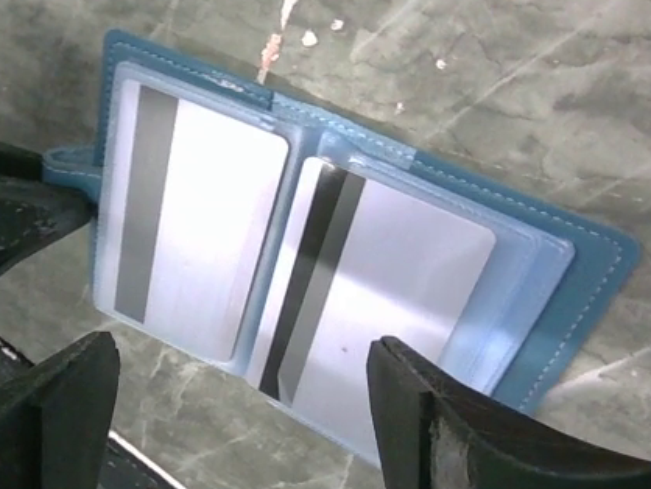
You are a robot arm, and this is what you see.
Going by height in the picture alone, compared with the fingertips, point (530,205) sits higher.
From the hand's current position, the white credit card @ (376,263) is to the right.
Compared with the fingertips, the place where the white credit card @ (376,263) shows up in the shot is higher.
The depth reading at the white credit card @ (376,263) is 17.0 centimeters.
